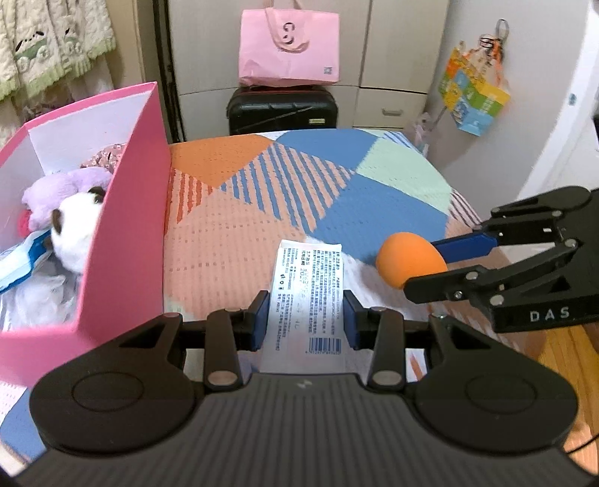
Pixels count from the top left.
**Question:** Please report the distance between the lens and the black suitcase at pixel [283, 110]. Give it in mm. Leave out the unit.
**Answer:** 777

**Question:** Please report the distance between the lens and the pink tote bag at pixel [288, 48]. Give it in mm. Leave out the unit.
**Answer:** 706

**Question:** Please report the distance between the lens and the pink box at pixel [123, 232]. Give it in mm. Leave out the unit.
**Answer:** 138

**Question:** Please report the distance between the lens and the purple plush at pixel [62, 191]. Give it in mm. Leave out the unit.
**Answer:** 186

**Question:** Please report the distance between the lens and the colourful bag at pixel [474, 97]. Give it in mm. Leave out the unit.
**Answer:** 627

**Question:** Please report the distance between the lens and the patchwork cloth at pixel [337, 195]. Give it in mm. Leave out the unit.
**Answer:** 294

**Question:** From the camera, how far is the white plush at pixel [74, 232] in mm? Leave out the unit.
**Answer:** 158

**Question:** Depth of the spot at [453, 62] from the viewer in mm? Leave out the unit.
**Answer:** 693

